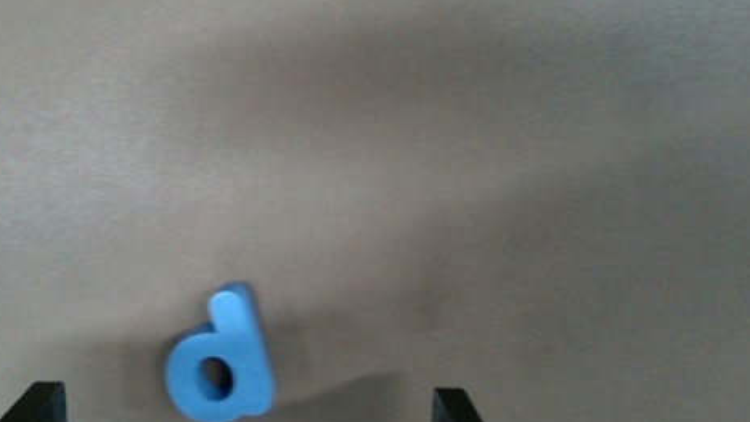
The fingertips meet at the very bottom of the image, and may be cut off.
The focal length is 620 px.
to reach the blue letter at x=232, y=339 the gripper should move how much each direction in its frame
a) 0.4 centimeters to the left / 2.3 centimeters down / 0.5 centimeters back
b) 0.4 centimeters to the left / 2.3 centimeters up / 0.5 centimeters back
b
